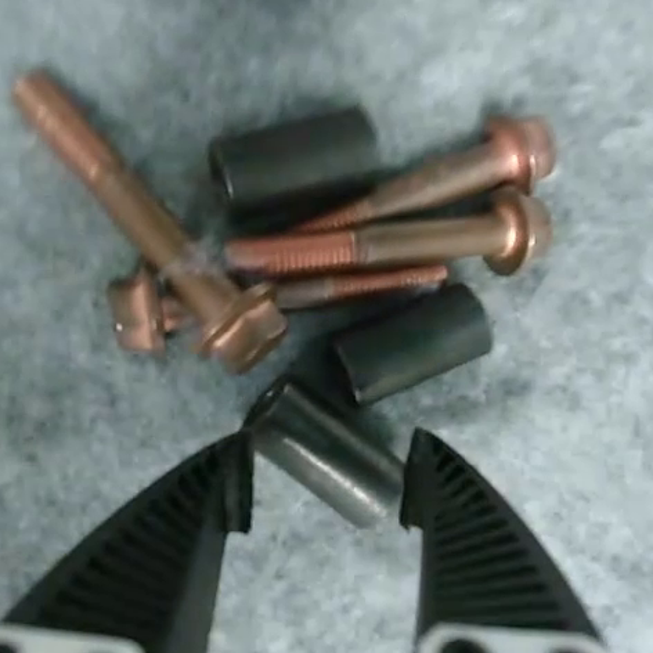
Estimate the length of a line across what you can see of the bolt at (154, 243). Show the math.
Physical size ≈ 6.4 cm
Edges: (37, 131), (267, 351)
Size in the image = sqrt((267 - 37)^2 + (351 - 131)^2) = 318 px
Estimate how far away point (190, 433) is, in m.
0.133
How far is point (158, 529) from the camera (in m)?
0.096
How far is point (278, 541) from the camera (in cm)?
13.7
